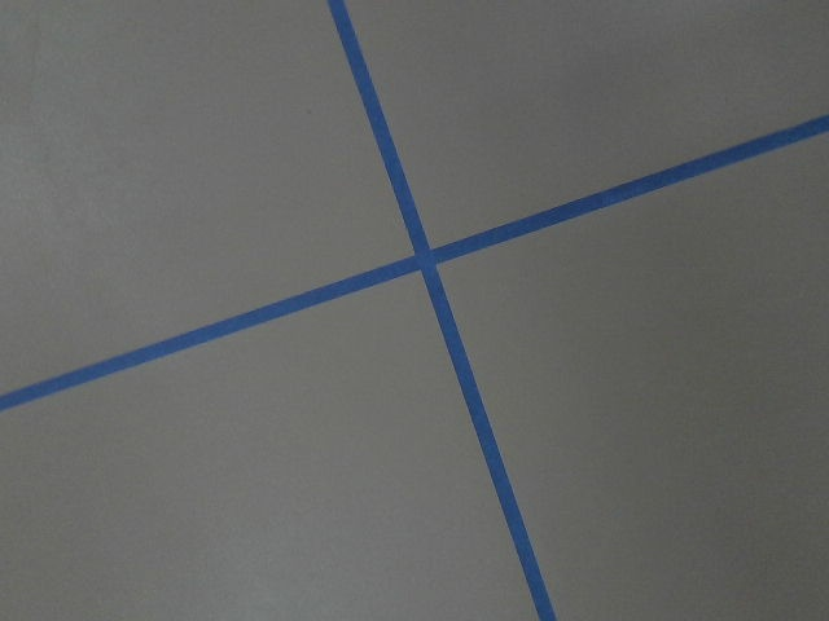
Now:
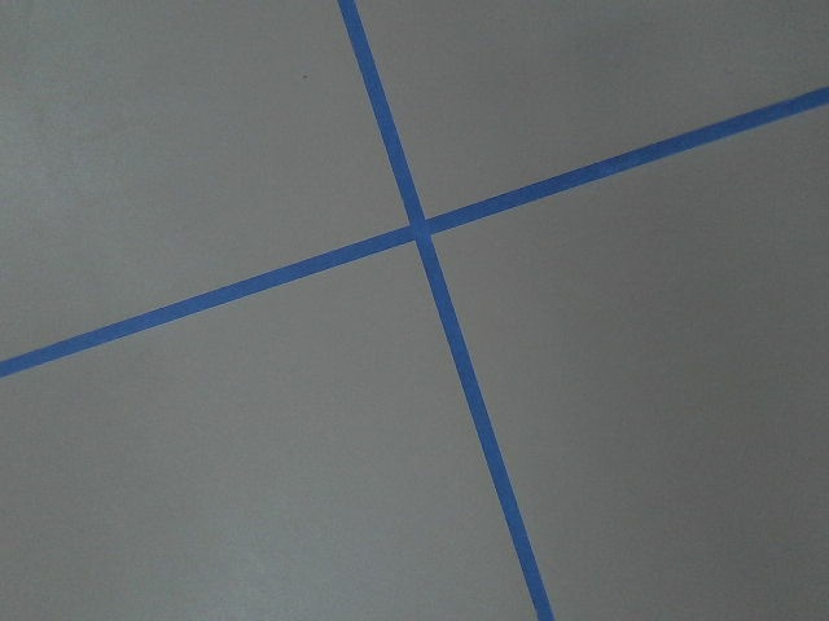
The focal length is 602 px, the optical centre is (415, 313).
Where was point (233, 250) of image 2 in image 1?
[239, 282]
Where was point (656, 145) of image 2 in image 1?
[658, 174]
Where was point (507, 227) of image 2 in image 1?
[511, 256]
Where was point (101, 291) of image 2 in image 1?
[108, 324]
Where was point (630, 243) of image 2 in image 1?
[634, 271]
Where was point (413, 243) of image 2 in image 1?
[419, 273]
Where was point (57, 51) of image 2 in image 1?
[63, 86]
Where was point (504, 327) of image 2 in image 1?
[510, 356]
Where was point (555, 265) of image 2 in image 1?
[559, 294]
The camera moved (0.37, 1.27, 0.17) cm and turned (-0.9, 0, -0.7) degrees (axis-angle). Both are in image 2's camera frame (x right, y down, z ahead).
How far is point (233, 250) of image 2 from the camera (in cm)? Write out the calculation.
In image 1: (239, 282)
Lens distortion: small
Corrected for the turn = (239, 282) rotated by (0.9, 0, 0.7) degrees = (239, 270)
Parallax in y = 270 - 250 = 20 px
Pixels from centre = 270 - 313 = -43 px
Depth = (focal length * move down - pixels from centre * move ahead) / parallax = (602 * 1.27 - (-43) * 0.17) / 20 = (764.54 - (-7.31)) / 20 = 771.85 / 20 = 38.6 cm
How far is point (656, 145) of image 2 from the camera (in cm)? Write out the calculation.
In image 1: (658, 174)
Lens distortion: small
Corrected for the turn = (658, 174) rotated by (0.9, 0, 0.7) degrees = (661, 167)
Parallax in y = 167 - 145 = 22 px
Pixels from centre = 167 - 313 = -146 px
Depth = (focal length * move down - pixels from centre * move ahead) / parallax = (602 * 1.27 - (-146) * 0.17) / 22 = (764.54 - (-24.82)) / 22 = 789.36 / 22 = 35.9 cm
